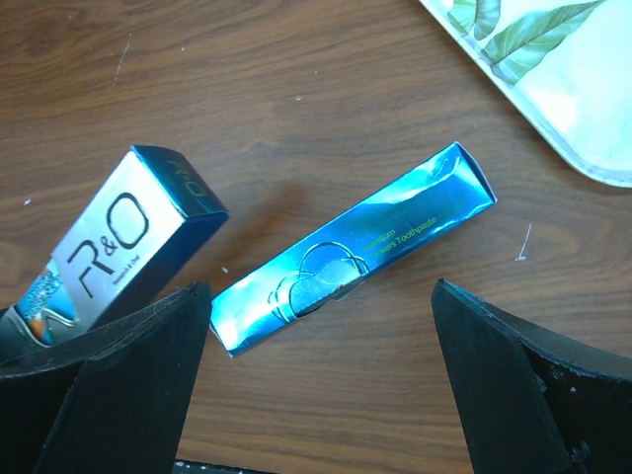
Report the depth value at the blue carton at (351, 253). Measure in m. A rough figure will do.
The scene depth at the blue carton at (351, 253) is 0.22 metres.
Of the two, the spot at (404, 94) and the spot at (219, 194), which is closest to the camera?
When the spot at (404, 94) and the spot at (219, 194) are compared by distance to the camera, the closer is the spot at (404, 94).
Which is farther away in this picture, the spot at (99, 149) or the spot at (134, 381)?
Between the spot at (99, 149) and the spot at (134, 381), the object deeper in the scene is the spot at (99, 149).
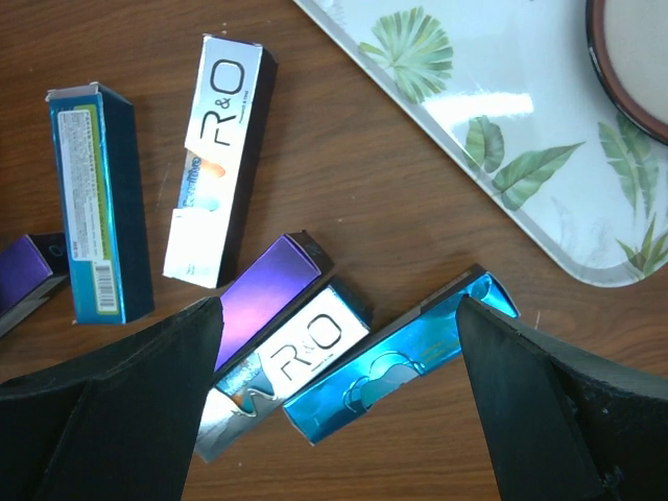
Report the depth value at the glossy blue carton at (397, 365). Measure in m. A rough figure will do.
The scene depth at the glossy blue carton at (397, 365) is 0.30 metres.
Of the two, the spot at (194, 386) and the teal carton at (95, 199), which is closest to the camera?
When the spot at (194, 386) and the teal carton at (95, 199) are compared by distance to the camera, the closer is the spot at (194, 386).
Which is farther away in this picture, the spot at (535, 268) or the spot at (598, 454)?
Between the spot at (535, 268) and the spot at (598, 454), the object deeper in the scene is the spot at (535, 268).
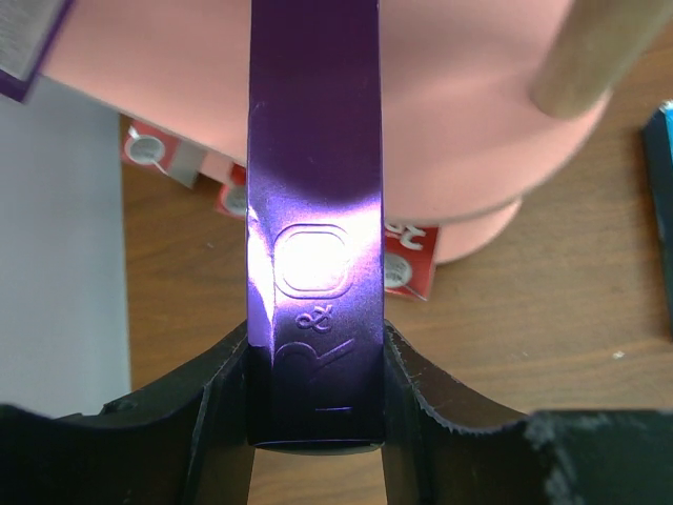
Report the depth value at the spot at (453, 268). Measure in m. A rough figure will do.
The scene depth at the spot at (453, 268) is 0.37 metres.
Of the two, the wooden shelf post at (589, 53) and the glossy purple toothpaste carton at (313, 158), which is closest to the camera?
When the wooden shelf post at (589, 53) and the glossy purple toothpaste carton at (313, 158) are compared by distance to the camera, the closer is the glossy purple toothpaste carton.
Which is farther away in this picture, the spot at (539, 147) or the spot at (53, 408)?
Between the spot at (539, 147) and the spot at (53, 408), the object deeper in the scene is the spot at (53, 408).
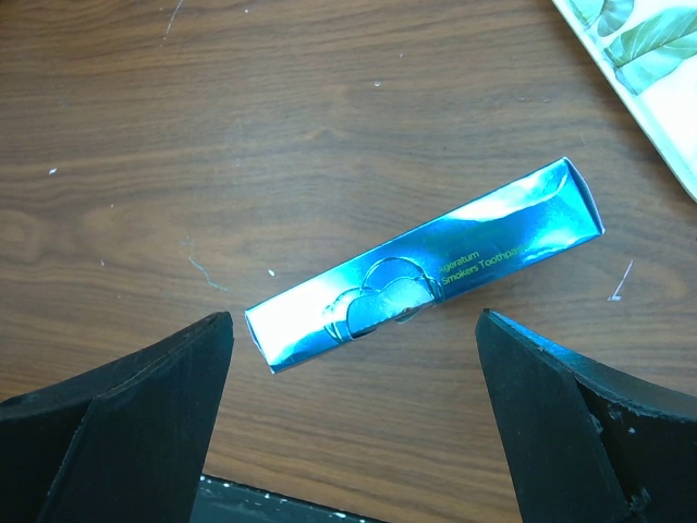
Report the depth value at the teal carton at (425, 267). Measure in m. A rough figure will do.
The scene depth at the teal carton at (425, 267) is 0.21 metres.
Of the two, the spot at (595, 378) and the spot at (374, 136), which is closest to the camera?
When the spot at (595, 378) and the spot at (374, 136) are compared by distance to the camera, the closer is the spot at (595, 378).
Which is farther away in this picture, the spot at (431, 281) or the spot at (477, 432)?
Between the spot at (431, 281) and the spot at (477, 432), the object deeper in the scene is the spot at (477, 432).
